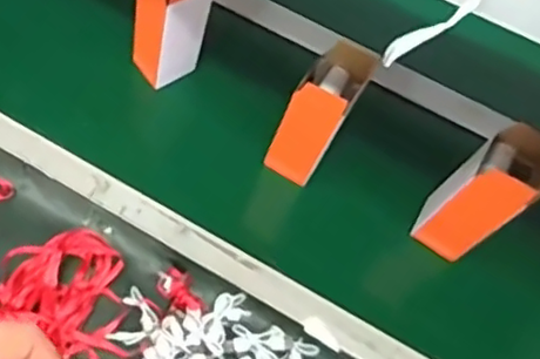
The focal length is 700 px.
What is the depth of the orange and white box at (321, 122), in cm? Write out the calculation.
Edges: (356, 44), (277, 174)
Actual span ≈ 17.2 cm
Span in pixels = sqrt((356 - 277)^2 + (174 - 44)^2) = 152 px
Depth = focal length * actual span / span in pixels = 700 * 17.2 / 152 = 79.2 cm
